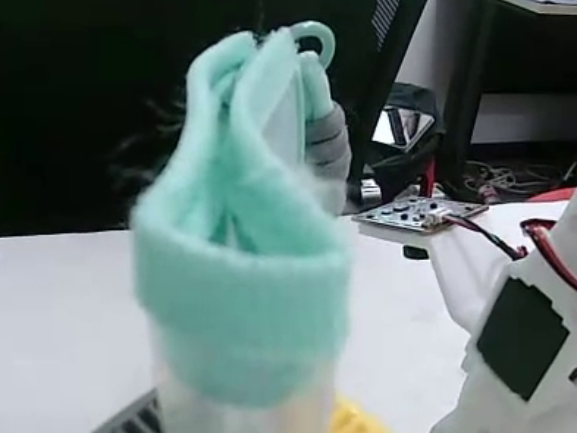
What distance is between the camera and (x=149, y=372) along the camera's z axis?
0.353m

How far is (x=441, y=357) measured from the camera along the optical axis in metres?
0.386

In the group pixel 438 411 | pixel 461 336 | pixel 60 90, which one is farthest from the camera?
pixel 60 90

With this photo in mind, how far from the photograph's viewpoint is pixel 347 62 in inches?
28.09

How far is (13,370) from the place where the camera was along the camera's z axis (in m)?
0.345

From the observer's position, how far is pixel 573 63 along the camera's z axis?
215.6 cm

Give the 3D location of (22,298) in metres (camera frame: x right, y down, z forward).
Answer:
(-0.161, 0.050, 0.398)

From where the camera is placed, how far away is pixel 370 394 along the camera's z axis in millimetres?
353

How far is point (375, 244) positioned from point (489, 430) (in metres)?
0.260

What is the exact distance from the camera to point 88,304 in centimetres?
40.0

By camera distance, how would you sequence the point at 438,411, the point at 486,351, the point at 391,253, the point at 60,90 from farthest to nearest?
the point at 60,90, the point at 391,253, the point at 438,411, the point at 486,351

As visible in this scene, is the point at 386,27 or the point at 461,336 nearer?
the point at 461,336

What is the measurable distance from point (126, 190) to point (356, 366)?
43.7cm

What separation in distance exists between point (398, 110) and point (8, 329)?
127.9 centimetres

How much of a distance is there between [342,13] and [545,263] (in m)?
0.490

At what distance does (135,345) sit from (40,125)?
37.1cm

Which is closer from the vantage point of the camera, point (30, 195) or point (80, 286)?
point (80, 286)

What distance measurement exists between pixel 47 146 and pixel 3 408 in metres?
0.411

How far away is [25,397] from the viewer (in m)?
0.330

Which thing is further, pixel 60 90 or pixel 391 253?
pixel 60 90

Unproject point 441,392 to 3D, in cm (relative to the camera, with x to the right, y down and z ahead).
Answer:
(8.3, 9.6, 36.0)

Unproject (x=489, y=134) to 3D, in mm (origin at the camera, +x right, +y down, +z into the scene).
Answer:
(701, -286, 2350)

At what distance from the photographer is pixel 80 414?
0.322 m
